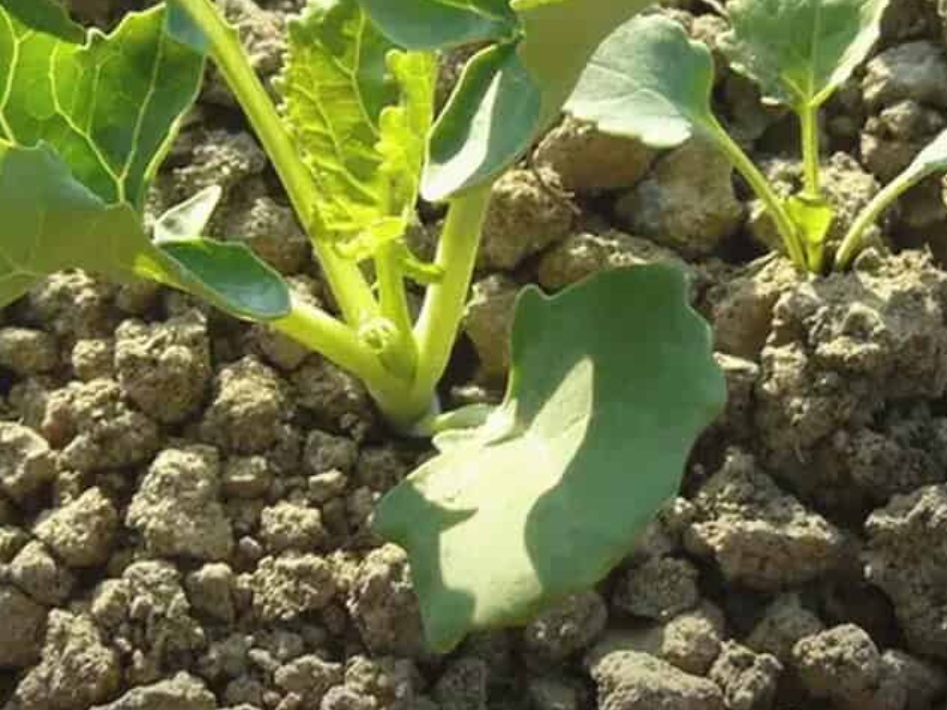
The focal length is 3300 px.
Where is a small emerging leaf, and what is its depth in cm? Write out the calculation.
Pixel: (558, 453)
Edge pixels: (427, 640), (684, 278)
Apparent size = sqrt((684 - 427)**2 + (640 - 278)**2) = 444 px
Physical size ~ 5.0 cm
Distance = focal length * physical size / apparent size = 3300 * 5.0 / 444 = 37.2 cm
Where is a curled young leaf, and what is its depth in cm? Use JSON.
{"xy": [356, 118], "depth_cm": 40.6}
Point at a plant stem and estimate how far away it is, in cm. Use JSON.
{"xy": [284, 162], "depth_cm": 40.7}
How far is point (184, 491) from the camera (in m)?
0.403
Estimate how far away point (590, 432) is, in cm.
37.5
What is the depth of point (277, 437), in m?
0.411
